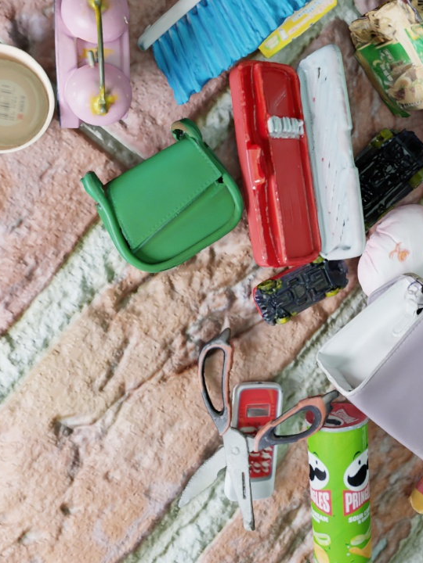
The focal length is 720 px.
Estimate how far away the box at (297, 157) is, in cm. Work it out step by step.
Edges: (269, 61), (296, 267)
True size across the view ≈ 19.7 cm
Size in the image = √((296 - 269)² + (267 - 61)²) = 208 px
Distance = focal length · true size / size in the image = 720 · 19.7 / 208 = 68.2 cm
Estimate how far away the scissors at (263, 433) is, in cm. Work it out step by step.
Edges: (334, 390), (251, 531)
True size across the view ≈ 17.4 cm
Size in the image = √((334 - 251)² + (531 - 390)²) = 164 px
Distance = focal length · true size / size in the image = 720 · 17.4 / 164 = 76.4 cm
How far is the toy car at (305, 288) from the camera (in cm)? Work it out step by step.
Edges: (258, 310), (347, 265)
True size across the view ≈ 10.6 cm
Size in the image = √((347 - 258)² + (310 - 265)²) = 100 px
Distance = focal length · true size / size in the image = 720 · 10.6 / 100 = 76.3 cm
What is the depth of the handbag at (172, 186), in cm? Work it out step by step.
Edges: (109, 236), (226, 168)
True size across the view ≈ 12.9 cm
Size in the image = √((226 - 109)² + (236 - 168)²) = 135 px
Distance = focal length · true size / size in the image = 720 · 12.9 / 135 = 68.8 cm
